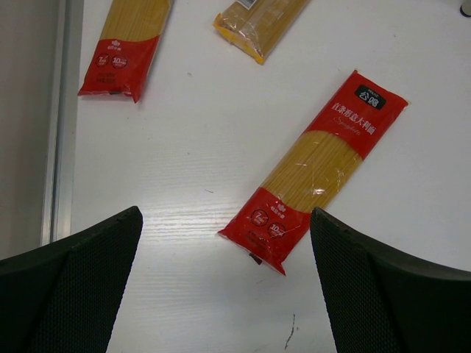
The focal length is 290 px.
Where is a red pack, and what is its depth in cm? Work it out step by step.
Location: (334, 145)
Endpoints: (251, 254), (374, 84)
Apparent span = √((374 − 251)² + (254 − 84)²) = 210 px
Actual span ≈ 27.3 cm
Depth = focal length × actual span / apparent span = 290 × 27.3 / 210 = 37.7 cm
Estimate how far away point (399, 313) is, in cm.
6.8
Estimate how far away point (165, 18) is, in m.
0.41
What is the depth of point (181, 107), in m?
0.39
